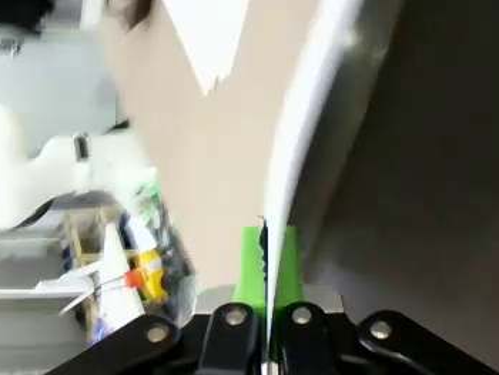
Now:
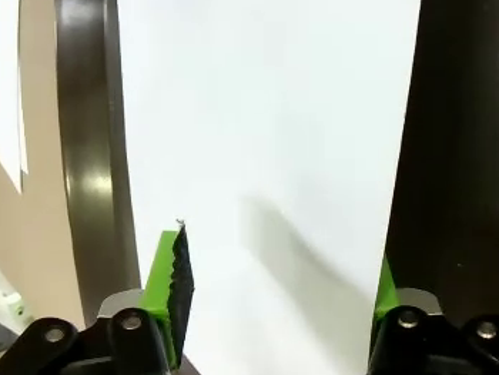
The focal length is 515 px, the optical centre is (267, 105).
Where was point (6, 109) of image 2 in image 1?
[219, 4]
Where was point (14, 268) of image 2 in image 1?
[164, 160]
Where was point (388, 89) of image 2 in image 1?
out of view
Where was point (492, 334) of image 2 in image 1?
on the gripper
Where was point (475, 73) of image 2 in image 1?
out of view
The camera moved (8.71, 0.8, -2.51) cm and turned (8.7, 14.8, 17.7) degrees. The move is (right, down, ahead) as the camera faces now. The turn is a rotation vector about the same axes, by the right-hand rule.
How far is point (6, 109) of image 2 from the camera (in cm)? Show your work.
Match in image 1: (219, 4)
Lens distortion: too large to triangulate
Depth by eye ≈ 48.6 cm
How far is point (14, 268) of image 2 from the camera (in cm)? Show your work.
Match in image 1: (164, 160)
Lens distortion: too large to triangulate
Depth by eye ≈ 59.0 cm
